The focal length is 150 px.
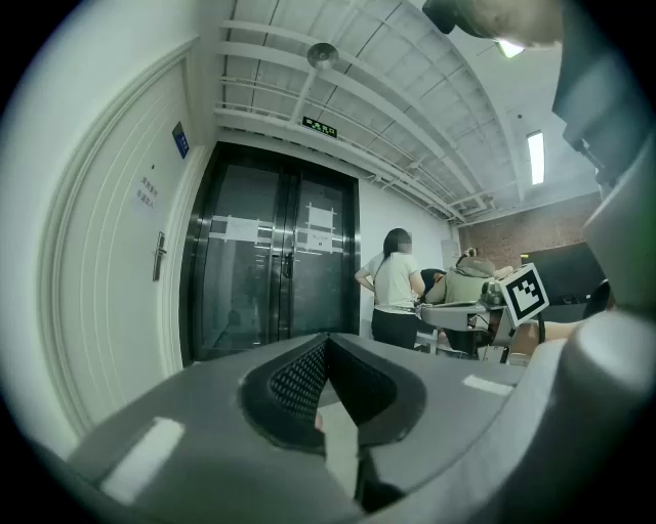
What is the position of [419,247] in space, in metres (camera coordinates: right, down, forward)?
(1.569, -0.234, 2.374)

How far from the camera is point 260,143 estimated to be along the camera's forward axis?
1422mm

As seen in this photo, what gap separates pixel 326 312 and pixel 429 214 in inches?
107.37

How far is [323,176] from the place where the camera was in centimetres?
182.8

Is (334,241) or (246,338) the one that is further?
(334,241)

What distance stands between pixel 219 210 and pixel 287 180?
2.639 ft

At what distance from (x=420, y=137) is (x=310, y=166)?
126.9 cm

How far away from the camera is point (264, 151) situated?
56.94 inches

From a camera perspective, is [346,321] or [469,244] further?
[469,244]

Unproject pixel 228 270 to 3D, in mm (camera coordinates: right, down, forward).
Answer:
(-933, 93, 1316)

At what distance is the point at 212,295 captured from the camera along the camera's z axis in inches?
48.59

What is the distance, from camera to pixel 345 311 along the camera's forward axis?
1.802 metres

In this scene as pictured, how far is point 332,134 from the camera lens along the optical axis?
3.498 ft

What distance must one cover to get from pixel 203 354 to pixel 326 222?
6.338ft

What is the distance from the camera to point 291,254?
61.55 inches

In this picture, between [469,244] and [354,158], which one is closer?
[354,158]

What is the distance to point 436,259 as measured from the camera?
258.3cm
